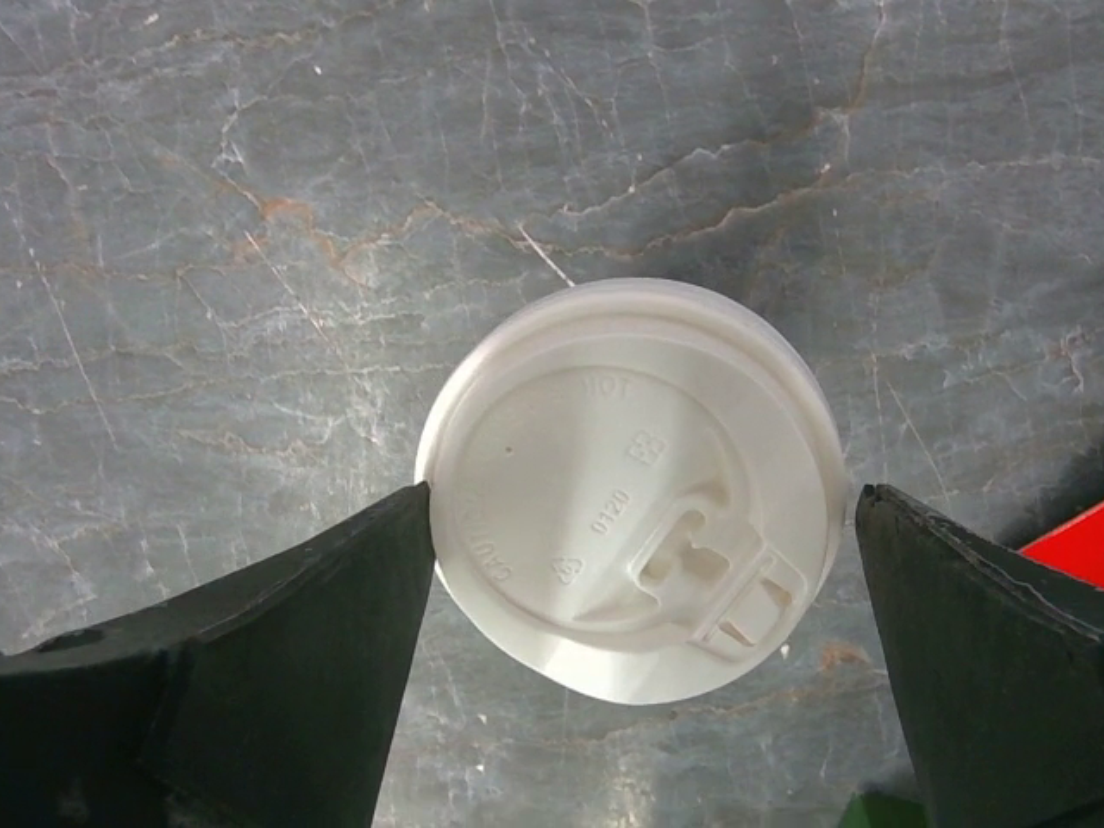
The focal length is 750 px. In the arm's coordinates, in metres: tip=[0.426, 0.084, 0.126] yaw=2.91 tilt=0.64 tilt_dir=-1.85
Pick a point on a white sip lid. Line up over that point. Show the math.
White sip lid: pixel (633, 464)
Where the gripper would land: (645, 500)
Error right in the picture ≈ -0.002 m
Error up in the picture ≈ 0.010 m
Picture right, in the arm's axes = (cos(yaw), sin(yaw)) = (cos(2.91), sin(2.91)) = (-0.973, 0.230)
Picture up, in the arm's axes = (-sin(yaw), cos(yaw)) = (-0.230, -0.973)
Move = error right × picture right + error up × picture up = -0.002 × (-0.973, 0.230) + 0.010 × (-0.230, -0.973) = (0.000, -0.010) m
Target = tip + move = (0.426, 0.084) + (0.000, -0.010) = (0.426, 0.074) m
Distance to move = √(0.000² + (-0.010)²) = 0.010 m
Lined up before the move (within 0.02 m)? 0.010 < 0.02, so yes
